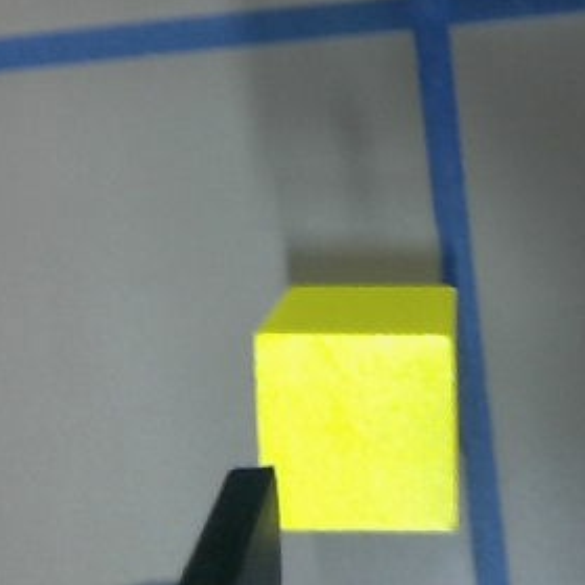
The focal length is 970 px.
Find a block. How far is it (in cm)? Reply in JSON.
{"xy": [353, 361], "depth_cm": 23.8}
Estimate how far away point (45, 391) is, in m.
0.294
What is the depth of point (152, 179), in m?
0.286
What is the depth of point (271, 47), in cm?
28.0
